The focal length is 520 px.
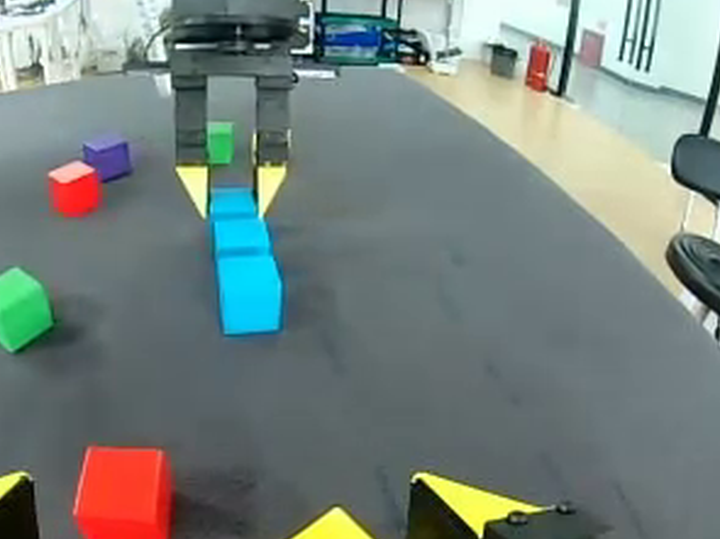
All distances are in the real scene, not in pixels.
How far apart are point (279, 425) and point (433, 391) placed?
0.262ft

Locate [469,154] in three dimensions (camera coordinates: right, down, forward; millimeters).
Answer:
(119, -120, 531)

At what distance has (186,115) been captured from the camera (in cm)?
29.9

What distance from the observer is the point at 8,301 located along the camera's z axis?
21.5cm

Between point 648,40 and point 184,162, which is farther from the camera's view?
point 648,40

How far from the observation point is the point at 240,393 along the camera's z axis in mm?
233

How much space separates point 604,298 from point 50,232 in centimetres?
40.4

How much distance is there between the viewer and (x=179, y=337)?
25.7 centimetres

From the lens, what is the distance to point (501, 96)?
12.923 feet

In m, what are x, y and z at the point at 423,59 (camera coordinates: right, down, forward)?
(0.652, -1.906, 4.452)

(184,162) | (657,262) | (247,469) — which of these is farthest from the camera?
(657,262)

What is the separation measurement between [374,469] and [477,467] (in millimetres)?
48

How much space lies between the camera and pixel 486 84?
13.824ft

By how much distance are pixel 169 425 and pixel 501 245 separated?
0.896 feet

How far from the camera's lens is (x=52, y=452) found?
18.4 cm

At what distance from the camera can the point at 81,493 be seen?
0.144 metres

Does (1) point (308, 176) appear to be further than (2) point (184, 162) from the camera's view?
Yes

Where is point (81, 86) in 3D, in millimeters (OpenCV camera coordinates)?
(-387, -276, 635)

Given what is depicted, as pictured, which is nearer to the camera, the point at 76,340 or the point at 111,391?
the point at 111,391

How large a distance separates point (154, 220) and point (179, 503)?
0.227 metres

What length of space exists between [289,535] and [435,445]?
80 millimetres

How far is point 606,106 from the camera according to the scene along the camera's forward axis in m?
3.963

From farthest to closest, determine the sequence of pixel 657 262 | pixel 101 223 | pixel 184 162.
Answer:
1. pixel 657 262
2. pixel 101 223
3. pixel 184 162
